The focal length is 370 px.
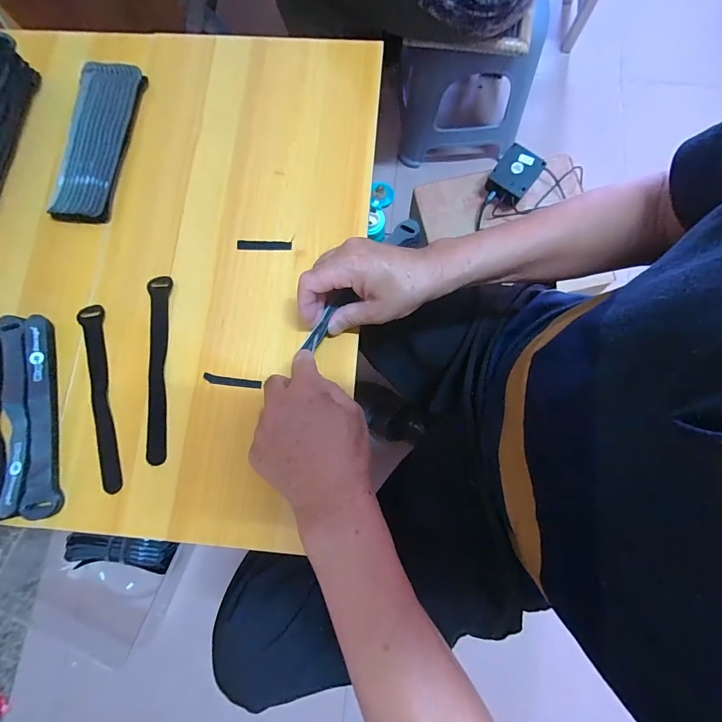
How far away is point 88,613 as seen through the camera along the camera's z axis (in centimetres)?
78.2

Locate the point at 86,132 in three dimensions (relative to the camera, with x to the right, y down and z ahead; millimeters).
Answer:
(-317, -264, 422)

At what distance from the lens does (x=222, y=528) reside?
346mm

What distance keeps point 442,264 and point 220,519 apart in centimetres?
31.7

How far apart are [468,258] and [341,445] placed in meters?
0.200

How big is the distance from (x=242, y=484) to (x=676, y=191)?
466 millimetres

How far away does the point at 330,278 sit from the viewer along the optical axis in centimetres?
32.2

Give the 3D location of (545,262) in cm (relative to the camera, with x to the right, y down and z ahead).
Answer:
(17.3, -9.2, 34.2)

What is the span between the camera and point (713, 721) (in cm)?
17.2

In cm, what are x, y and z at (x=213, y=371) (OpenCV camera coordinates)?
(-15.5, 1.1, 38.3)

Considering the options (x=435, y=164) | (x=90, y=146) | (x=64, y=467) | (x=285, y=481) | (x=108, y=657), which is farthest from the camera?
(x=435, y=164)

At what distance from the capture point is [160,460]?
36.6 cm

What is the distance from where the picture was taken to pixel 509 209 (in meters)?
0.690

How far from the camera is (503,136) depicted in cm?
91.1

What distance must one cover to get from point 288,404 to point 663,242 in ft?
1.154

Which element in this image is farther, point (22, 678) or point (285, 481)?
point (22, 678)

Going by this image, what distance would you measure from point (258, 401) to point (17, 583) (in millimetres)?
888

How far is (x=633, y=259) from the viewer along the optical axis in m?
0.346

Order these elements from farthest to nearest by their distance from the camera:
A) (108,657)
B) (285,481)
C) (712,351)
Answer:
1. (108,657)
2. (285,481)
3. (712,351)

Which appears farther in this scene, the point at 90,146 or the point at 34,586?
the point at 34,586

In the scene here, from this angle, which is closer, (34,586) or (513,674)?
(513,674)

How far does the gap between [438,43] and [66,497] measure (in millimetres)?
907

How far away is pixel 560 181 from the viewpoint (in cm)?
69.9
